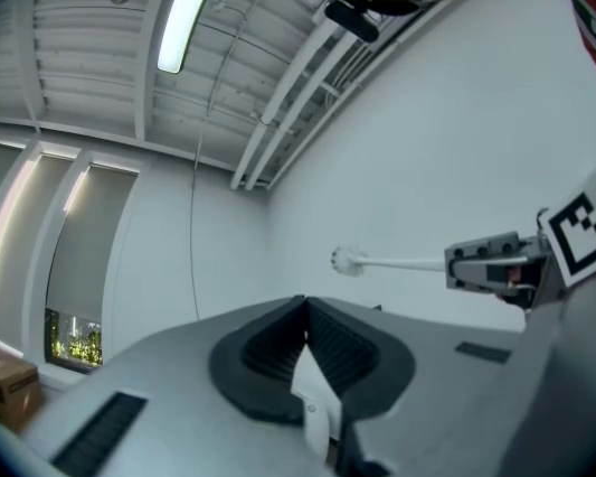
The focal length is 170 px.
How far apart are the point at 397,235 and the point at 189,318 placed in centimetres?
163.6

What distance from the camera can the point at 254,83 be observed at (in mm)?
1160

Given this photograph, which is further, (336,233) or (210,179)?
(210,179)

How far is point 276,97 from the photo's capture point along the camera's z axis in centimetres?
101.9

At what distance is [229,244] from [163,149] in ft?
4.348

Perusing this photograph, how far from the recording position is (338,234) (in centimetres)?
108.6

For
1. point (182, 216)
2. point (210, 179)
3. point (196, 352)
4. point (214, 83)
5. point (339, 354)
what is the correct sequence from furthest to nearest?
1. point (210, 179)
2. point (182, 216)
3. point (214, 83)
4. point (339, 354)
5. point (196, 352)

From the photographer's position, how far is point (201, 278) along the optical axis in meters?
1.431

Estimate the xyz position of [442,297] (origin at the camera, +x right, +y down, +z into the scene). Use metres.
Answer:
(0.577, 0.252, 0.547)

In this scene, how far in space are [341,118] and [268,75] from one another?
774 millimetres

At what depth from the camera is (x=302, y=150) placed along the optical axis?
1.612m

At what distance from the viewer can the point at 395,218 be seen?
2.517ft

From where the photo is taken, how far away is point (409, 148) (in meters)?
0.703

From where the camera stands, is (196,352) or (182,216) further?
(182,216)

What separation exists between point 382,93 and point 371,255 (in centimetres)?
108.7

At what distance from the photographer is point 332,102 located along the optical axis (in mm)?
1138

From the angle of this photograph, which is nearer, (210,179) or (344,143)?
(344,143)

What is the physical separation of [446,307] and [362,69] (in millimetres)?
1621

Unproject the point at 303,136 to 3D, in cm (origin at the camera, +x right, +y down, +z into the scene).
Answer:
(5.7, -110.0, 161.9)

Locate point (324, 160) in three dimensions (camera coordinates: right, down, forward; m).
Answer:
(0.221, -0.640, 1.289)

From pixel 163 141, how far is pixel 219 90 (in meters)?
0.871

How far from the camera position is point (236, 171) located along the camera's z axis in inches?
68.37

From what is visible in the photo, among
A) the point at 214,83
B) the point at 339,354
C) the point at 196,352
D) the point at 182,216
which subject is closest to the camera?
the point at 196,352
